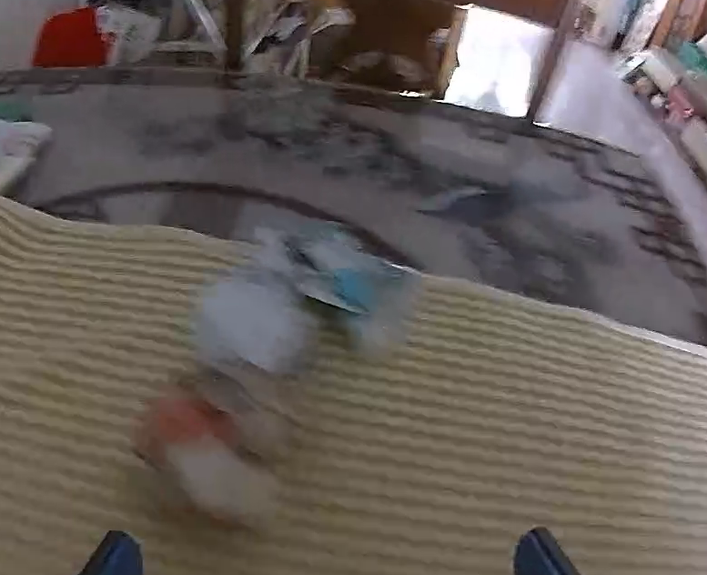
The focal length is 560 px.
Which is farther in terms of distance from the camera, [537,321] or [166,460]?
[537,321]

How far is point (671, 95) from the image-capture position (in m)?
2.918

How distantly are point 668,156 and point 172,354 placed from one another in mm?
3128

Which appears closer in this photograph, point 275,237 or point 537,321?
point 275,237

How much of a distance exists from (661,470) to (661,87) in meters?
3.586

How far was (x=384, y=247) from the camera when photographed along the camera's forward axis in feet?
1.289

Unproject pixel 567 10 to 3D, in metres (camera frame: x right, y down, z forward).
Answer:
(0.246, -0.333, 0.564)

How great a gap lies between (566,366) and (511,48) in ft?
12.137

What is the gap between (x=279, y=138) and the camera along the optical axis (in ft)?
1.603

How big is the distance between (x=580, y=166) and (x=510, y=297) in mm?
265

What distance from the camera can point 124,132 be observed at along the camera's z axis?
0.475m

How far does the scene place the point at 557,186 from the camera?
509 mm

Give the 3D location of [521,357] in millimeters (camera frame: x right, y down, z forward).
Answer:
(103, 40, 331)

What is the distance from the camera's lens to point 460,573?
0.228m

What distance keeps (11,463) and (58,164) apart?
0.289 m

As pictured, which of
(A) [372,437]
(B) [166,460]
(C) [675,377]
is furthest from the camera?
(C) [675,377]

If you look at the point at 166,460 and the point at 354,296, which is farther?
the point at 354,296

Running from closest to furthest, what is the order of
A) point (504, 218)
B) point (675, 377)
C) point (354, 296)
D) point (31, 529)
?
point (31, 529) → point (354, 296) → point (675, 377) → point (504, 218)

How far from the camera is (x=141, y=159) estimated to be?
442 millimetres

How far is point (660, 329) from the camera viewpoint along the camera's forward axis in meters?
0.383

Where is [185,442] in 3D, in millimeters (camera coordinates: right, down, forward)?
(-61, 55, 190)

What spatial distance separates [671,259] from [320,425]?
377mm

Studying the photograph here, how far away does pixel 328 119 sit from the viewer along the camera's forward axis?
20.84 inches
